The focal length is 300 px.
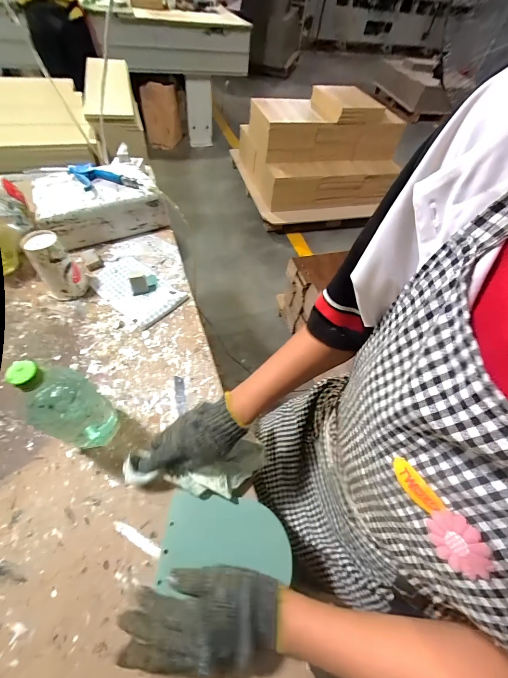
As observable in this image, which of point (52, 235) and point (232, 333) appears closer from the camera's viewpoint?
point (52, 235)

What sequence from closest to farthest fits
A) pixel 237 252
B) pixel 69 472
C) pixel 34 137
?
pixel 69 472 < pixel 34 137 < pixel 237 252

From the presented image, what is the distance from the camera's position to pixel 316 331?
1.377 feet

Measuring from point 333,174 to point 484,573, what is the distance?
102.37 inches

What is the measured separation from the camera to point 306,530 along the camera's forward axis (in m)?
0.491

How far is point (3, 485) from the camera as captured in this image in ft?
1.471

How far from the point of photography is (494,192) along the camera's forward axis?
174 millimetres

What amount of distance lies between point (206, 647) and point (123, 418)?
1.071 feet

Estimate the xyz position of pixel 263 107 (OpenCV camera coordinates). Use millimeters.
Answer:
(77, -1817, 2318)

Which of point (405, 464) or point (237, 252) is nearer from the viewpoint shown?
point (405, 464)

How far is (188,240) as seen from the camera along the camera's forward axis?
1.994 m

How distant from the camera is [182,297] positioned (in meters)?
0.654

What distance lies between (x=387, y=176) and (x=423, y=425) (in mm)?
2650

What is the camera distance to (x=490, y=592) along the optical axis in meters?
0.182

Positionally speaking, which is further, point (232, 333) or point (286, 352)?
point (232, 333)

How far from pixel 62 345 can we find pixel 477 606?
68.7cm

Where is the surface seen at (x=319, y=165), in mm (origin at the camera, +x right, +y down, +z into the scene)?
(514, -1357, 2311)

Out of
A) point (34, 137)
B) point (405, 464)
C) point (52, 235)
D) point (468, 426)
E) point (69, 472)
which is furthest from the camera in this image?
point (34, 137)

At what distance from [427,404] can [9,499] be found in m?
0.570

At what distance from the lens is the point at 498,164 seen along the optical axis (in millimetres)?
168

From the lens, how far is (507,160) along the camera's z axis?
16.4 centimetres

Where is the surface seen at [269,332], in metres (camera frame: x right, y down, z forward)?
(0.088, -0.034, 1.663)

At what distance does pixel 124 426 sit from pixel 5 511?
0.189m
